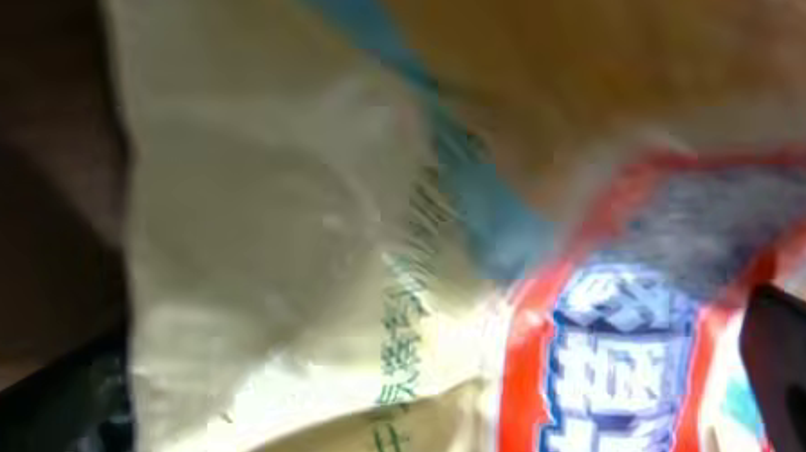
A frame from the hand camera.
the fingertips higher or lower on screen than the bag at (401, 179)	lower
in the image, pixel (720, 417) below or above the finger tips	below
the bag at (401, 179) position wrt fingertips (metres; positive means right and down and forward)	-0.004, -0.031, 0.002
